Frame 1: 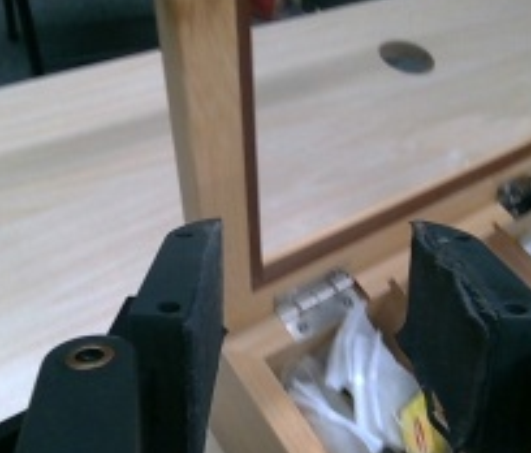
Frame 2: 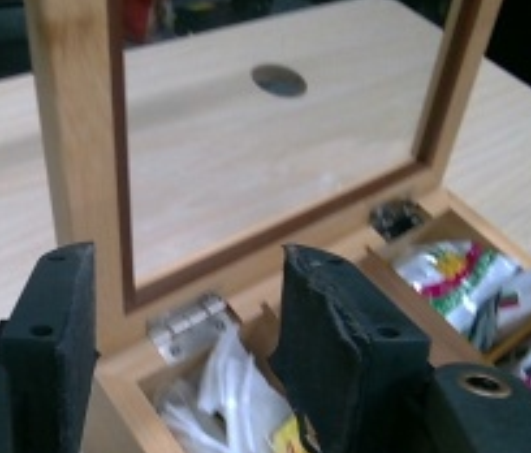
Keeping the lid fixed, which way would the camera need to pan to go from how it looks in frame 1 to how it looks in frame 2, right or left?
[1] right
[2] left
[1]
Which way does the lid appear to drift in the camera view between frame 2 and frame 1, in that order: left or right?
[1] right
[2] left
[1]
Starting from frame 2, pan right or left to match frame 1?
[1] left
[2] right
[1]
